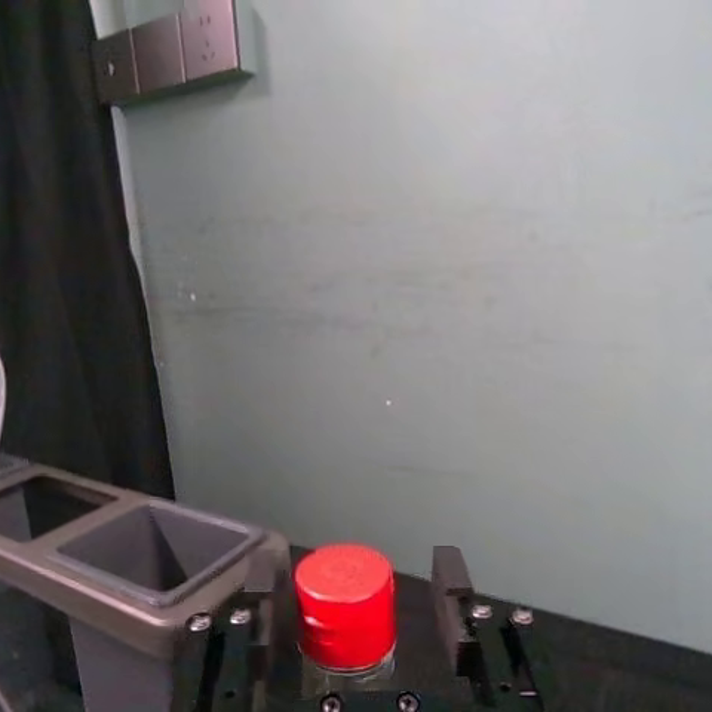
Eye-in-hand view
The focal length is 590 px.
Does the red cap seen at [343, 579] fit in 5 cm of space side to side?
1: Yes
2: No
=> 1: Yes
